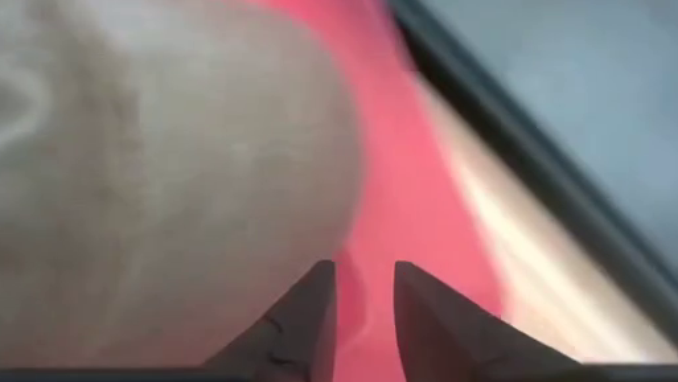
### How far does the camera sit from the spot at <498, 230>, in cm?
about 20.9 centimeters

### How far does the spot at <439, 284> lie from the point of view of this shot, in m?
about 0.091 meters

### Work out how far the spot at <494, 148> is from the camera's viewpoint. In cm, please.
about 22.6 centimeters

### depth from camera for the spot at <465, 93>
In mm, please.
about 229 millimeters

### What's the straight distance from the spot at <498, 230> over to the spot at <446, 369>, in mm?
about 150 millimeters

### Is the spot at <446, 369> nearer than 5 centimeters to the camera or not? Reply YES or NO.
NO

